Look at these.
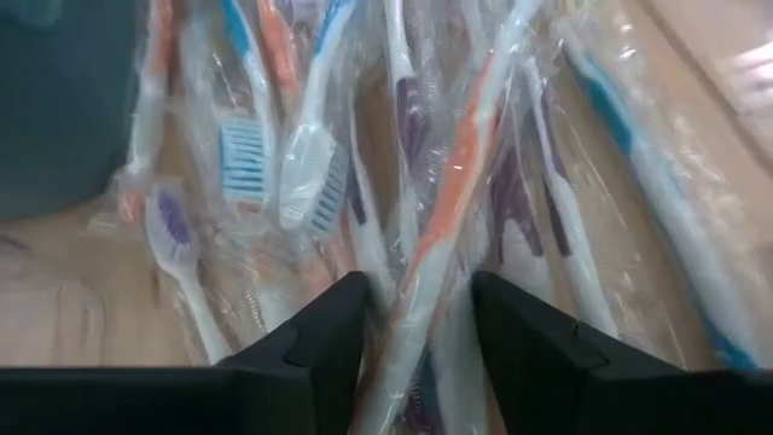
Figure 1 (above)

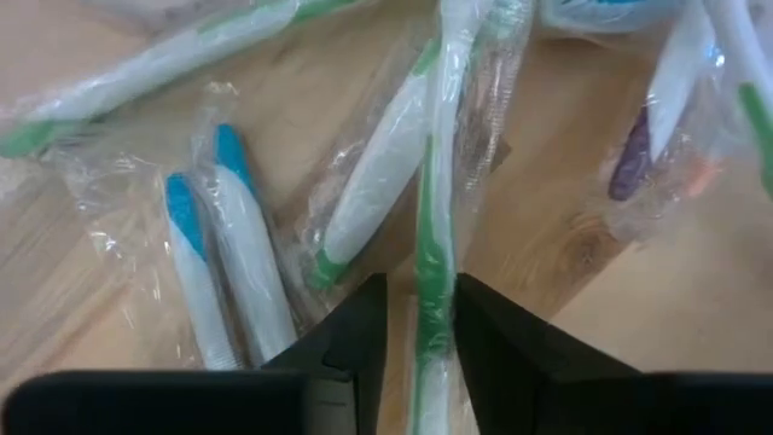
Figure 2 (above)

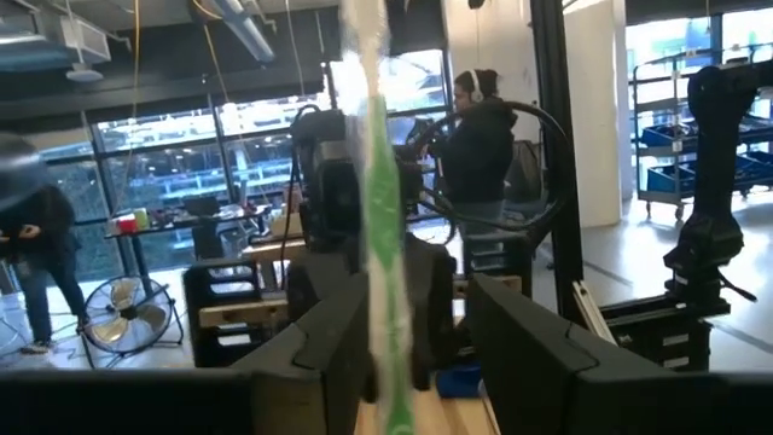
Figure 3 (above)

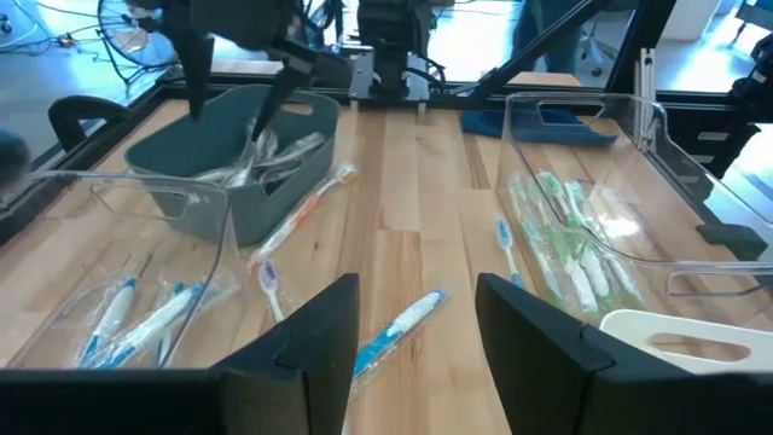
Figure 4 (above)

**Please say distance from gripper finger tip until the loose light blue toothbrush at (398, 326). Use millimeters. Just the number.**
212

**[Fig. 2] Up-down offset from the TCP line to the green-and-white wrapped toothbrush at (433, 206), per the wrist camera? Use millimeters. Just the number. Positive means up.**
+26

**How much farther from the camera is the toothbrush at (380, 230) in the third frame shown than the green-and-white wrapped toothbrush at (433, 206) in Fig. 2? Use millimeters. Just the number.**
27

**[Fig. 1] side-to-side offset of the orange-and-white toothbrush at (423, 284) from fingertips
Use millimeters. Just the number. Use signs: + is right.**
-1

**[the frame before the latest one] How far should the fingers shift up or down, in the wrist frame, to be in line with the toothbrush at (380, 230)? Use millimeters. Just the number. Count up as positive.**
+10

